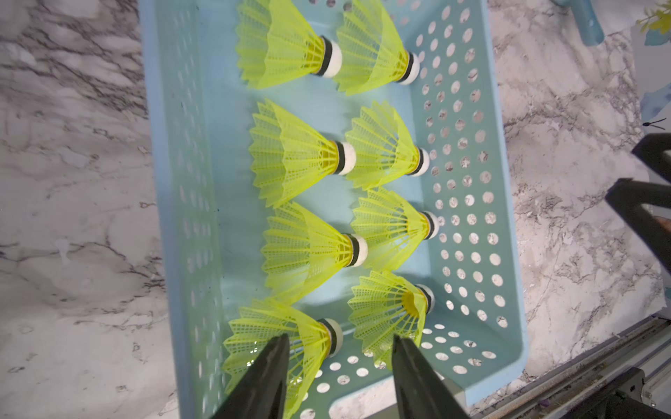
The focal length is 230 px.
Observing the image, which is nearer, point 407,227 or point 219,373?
point 219,373

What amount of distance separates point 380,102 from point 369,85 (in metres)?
0.028

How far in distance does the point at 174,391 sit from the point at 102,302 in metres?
0.072

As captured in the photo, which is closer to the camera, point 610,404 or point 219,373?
point 219,373

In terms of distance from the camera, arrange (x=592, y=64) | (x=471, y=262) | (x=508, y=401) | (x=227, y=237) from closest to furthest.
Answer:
(x=227, y=237) < (x=471, y=262) < (x=508, y=401) < (x=592, y=64)

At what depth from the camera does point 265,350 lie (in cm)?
8.3

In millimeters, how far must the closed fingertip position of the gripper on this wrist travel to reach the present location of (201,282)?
77

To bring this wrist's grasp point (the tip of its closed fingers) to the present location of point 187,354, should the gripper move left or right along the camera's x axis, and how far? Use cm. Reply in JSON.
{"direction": "left", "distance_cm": 6.1}

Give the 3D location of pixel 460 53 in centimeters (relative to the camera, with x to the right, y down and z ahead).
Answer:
(10.1, -12.5, 19.6)

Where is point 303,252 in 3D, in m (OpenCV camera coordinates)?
(-0.026, 0.027, 0.174)

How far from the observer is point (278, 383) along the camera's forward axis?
0.080 m

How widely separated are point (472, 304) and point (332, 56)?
0.223m

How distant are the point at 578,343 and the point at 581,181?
0.220 metres

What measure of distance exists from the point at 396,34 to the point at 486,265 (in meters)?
0.188

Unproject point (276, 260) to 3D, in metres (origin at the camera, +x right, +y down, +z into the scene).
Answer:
(-0.048, 0.034, 0.182)

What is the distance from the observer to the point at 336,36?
0.215 meters

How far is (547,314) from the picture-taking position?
30.9cm

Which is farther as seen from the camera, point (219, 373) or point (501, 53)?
point (501, 53)

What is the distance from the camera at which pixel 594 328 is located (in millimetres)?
346

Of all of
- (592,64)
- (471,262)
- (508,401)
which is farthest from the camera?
(592,64)

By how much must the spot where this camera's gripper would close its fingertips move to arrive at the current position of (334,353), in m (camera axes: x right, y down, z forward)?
(-0.003, 0.043, 0.073)

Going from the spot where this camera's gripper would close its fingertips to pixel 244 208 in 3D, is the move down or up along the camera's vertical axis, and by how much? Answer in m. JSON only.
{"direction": "up", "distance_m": 0.054}

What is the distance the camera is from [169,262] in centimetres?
9.3

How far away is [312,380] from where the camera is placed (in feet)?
0.494

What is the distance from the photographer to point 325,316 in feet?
0.641

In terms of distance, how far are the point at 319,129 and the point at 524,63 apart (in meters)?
0.323

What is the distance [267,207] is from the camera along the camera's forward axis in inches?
7.19
